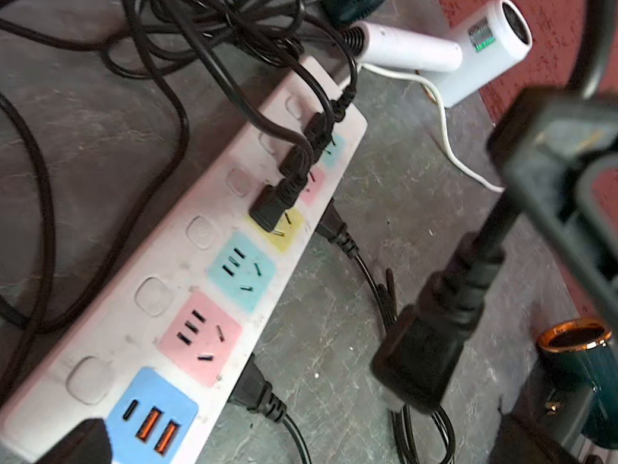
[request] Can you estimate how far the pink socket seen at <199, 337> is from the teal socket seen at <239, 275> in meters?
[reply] 0.039
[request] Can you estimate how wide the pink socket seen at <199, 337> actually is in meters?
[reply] 0.034
